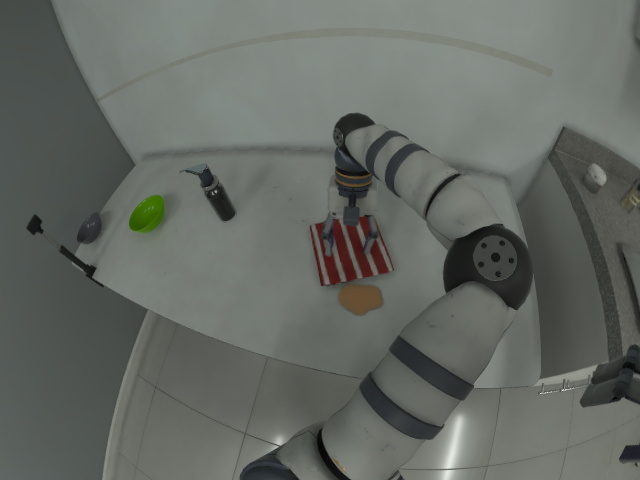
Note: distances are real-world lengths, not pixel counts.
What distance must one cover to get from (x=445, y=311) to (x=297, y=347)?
1.089ft

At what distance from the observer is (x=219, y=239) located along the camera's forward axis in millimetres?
593

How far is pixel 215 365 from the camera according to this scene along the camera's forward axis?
3.609 feet

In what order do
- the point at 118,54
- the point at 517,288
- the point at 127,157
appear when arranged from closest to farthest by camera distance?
the point at 517,288, the point at 118,54, the point at 127,157

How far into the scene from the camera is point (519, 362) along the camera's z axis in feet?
1.12

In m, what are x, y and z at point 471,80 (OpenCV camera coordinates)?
(0.362, -0.381, 0.429)

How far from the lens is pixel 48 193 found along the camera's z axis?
21.66 inches

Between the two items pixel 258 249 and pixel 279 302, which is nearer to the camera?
pixel 279 302

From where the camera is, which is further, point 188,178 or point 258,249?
point 188,178

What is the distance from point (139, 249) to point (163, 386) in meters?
0.96

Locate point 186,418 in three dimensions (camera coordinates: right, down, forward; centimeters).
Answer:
(-70.0, 93.6, 93.1)

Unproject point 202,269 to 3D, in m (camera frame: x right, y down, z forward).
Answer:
(-0.283, 0.071, 0.548)

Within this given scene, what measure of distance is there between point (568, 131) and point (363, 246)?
68.3 cm

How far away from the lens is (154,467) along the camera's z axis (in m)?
0.73

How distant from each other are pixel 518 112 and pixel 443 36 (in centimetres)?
28.0

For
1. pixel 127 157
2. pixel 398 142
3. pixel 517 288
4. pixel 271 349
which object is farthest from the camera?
pixel 127 157

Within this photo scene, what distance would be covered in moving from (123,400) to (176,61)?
1.70 metres

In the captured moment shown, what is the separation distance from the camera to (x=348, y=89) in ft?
1.81

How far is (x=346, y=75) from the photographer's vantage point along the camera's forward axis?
0.52m

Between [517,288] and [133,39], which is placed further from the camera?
[133,39]

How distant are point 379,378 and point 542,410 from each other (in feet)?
4.89

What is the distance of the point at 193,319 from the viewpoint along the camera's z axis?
1.569 feet

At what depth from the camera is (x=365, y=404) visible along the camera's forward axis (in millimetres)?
163
